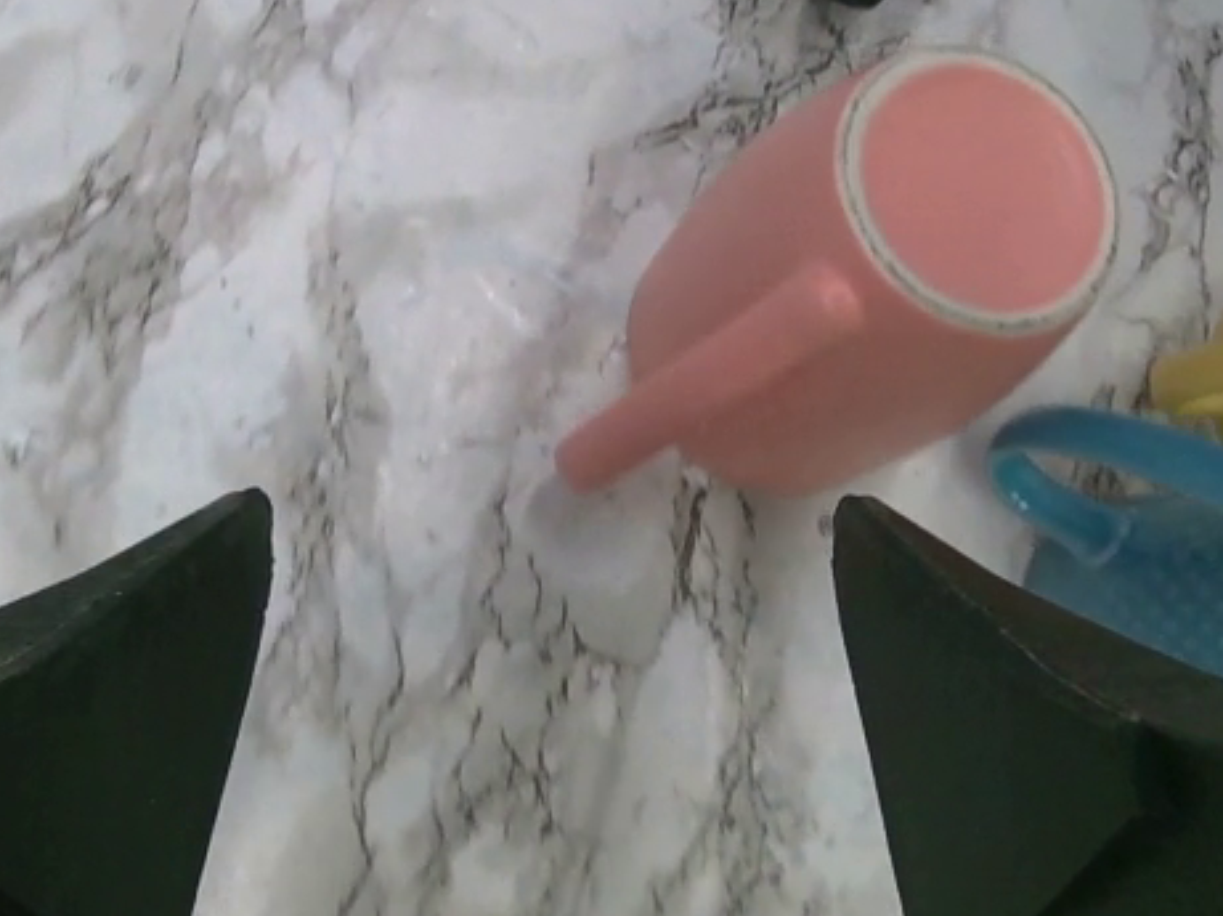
Q1. The pink mug near (898, 250) length?
A1. 0.108 m

Q2. Wider than 0.11 m? I mean the pink mug near (898, 250).
A2. No

Q3. How far back from the lens is the pink mug near (898, 250)?
A3. 0.181 m

